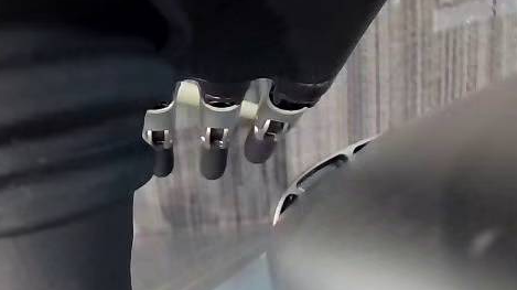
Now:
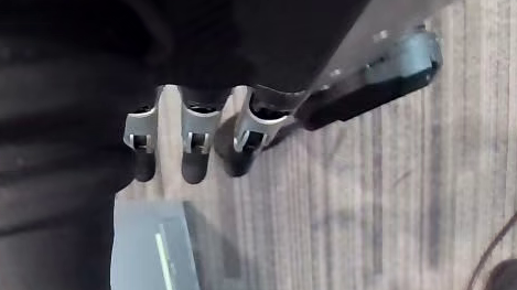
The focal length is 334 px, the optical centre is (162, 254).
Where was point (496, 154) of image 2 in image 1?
out of view
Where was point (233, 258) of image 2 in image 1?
hidden
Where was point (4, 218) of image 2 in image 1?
on the gripper
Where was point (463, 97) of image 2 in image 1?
out of view
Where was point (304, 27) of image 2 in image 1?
on the gripper
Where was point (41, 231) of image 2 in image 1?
on the gripper
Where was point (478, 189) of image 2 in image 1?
out of view
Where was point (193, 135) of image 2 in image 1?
on the gripper
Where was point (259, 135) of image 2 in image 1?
on the gripper
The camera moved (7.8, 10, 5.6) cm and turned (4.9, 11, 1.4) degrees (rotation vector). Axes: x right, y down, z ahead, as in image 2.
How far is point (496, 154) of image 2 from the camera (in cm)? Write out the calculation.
Match in image 1: out of view, so can't triangulate
Depth by eye ≈ 41.5 cm
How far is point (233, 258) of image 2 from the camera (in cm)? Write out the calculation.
Match in image 1: hidden, so can't triangulate
Depth by eye ≈ 57.5 cm
